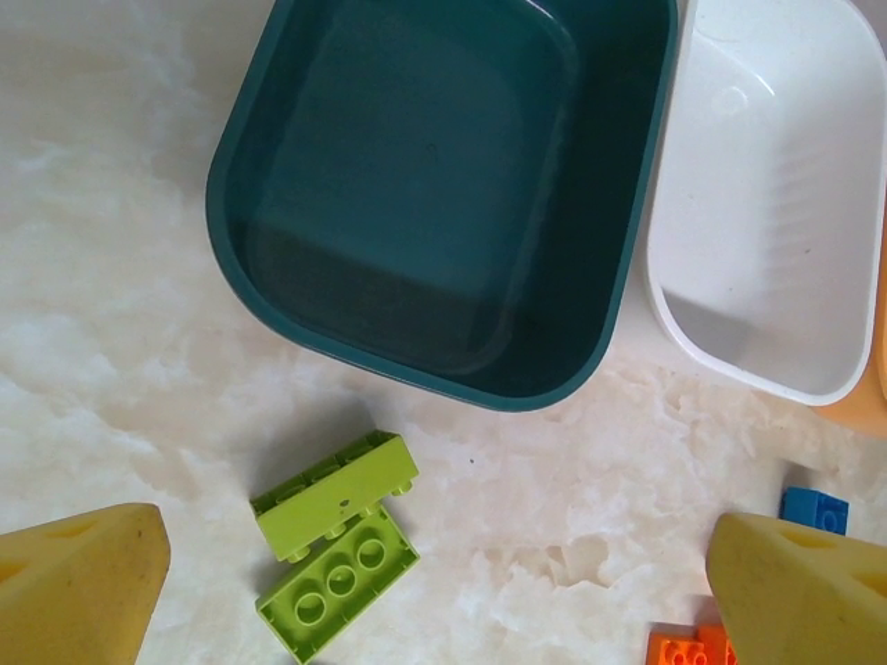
<question>Which side edge of the frame is the lime green brick located at (306,509) closest to: right or left?</question>
<answer>left</answer>
<question>Suppose you stand behind the camera facing the same way. Which shoulder, left or right, is the lime green brick located at (306,509) closer to?</question>
<answer>left</answer>
